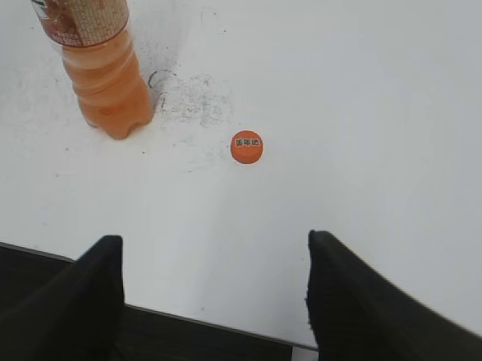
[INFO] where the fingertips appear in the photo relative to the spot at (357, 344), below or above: above
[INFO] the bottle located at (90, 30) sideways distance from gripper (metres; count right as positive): -0.077
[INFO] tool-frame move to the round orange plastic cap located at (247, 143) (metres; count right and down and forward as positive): (0.031, 0.044, 0.237)
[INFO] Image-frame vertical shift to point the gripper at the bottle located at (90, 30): up
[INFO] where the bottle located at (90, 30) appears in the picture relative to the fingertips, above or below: above
